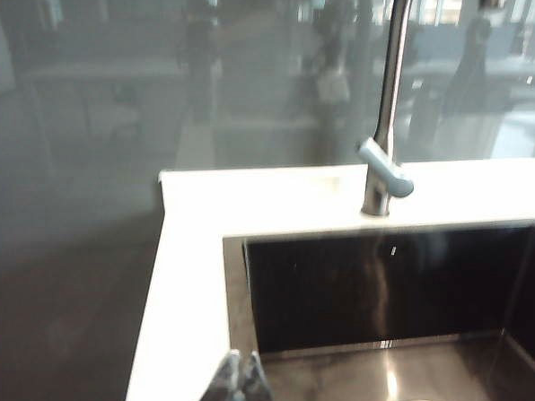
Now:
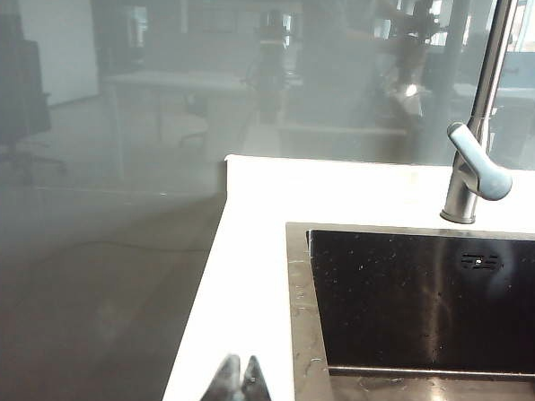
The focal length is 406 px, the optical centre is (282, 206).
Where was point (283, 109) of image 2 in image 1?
[211, 126]
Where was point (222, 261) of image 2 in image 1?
[165, 286]
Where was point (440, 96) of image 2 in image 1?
[353, 104]
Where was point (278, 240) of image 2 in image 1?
[216, 257]
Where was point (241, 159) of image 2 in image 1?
[176, 175]
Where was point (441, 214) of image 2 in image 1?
[360, 212]
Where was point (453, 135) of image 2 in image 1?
[361, 149]
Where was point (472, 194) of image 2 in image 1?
[385, 192]
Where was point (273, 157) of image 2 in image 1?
[206, 170]
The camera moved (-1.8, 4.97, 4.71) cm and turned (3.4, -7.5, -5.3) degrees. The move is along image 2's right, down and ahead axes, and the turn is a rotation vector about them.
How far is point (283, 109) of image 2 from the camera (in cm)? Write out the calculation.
In image 1: (211, 126)
Lens distortion: small
With the camera's turn undone = (211, 126) rotated by (-3.4, 7.5, 5.3) degrees = (272, 148)
Parallax in y = 148 - 109 = 39 px
Pixels from centre = 148 - 206 = -58 px
Depth = (focal length * move down - pixels from centre * move ahead) / parallax = (406 * 4.97 - (-58) * 4.71) / 39 = (2017.82 - (-273.18)) / 39 = 2291 / 39 = 58.7 cm
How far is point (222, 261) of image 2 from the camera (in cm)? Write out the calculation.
In image 1: (165, 286)
Lens distortion: small
With the camera's turn undone = (165, 286) rotated by (-3.4, 7.5, 5.3) degrees = (212, 300)
Parallax in y = 300 - 261 = 39 px
Pixels from centre = 300 - 206 = 94 px
Depth = (focal length * move down - pixels from centre * move ahead) / parallax = (406 * 4.97 - 94 * 4.71) / 39 = (2017.82 - 442.74) / 39 = 1575.08 / 39 = 40.4 cm
